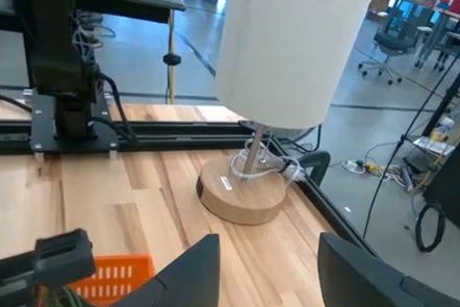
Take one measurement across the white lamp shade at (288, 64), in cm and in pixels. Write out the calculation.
Actual span ≈ 15.0 cm
Edge pixels: (218, 64), (345, 64)
Apparent span = 345 - 218 = 127 px
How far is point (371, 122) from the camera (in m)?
3.46
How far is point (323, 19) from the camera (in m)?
0.34
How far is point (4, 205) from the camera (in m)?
0.43
